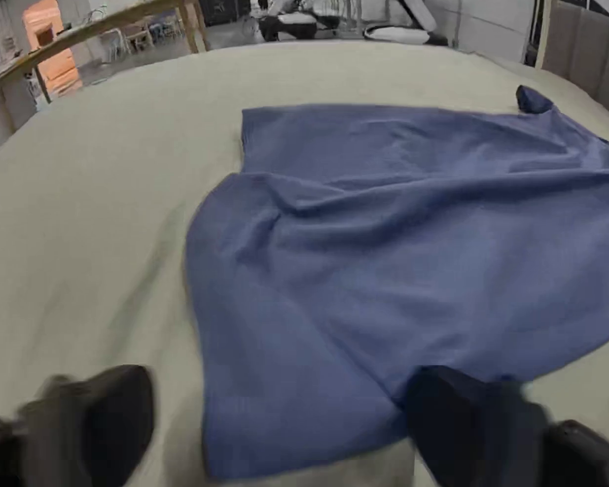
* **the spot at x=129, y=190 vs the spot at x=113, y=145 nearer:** the spot at x=129, y=190
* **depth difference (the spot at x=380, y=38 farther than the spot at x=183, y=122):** 1.53 m
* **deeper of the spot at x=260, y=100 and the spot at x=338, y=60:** the spot at x=338, y=60
